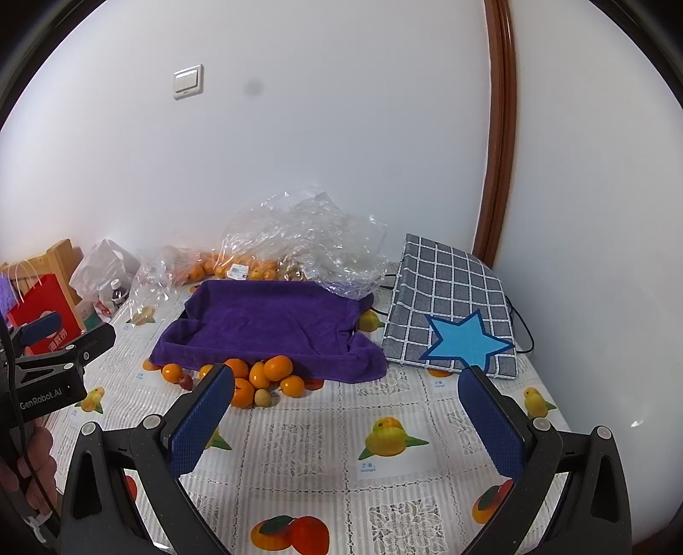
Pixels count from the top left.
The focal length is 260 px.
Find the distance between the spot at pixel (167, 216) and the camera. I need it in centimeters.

61.2 centimeters

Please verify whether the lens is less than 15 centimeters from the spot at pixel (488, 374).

nope

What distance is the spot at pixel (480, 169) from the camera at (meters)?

0.593 meters

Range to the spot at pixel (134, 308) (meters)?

0.442 meters

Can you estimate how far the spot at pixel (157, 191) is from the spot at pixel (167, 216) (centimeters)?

8.4 centimeters

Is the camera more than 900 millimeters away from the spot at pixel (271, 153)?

nope

